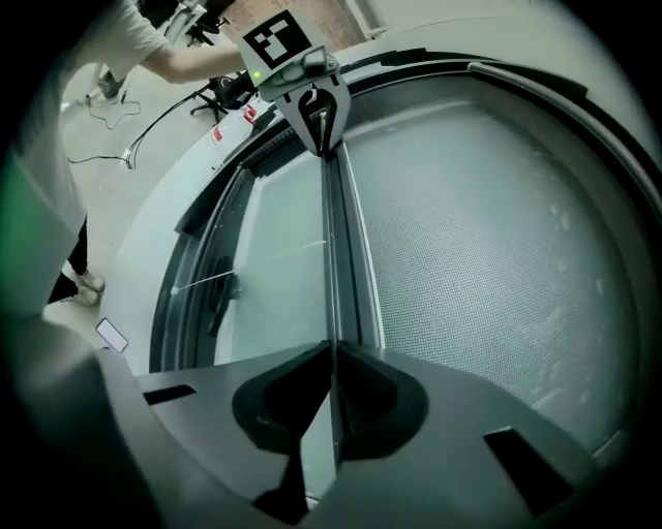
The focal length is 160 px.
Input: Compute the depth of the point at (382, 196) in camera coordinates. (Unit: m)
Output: The depth is 0.220 m.
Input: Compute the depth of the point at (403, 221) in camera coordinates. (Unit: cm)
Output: Roughly 18.9 cm from the viewpoint.
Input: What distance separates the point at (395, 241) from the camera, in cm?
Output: It's 18.5 cm away.
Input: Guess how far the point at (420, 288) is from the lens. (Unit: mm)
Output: About 152 mm from the camera.
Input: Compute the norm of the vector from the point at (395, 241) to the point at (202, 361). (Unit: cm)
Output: Somewhere around 39.2 cm.
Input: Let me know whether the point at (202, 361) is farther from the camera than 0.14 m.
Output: yes
